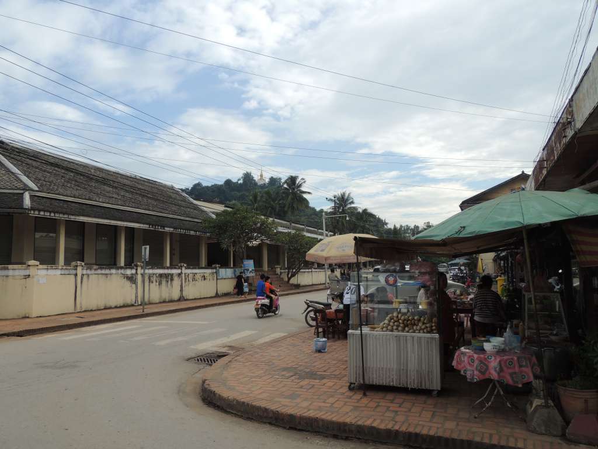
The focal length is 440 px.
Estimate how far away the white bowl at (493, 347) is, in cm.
543.8
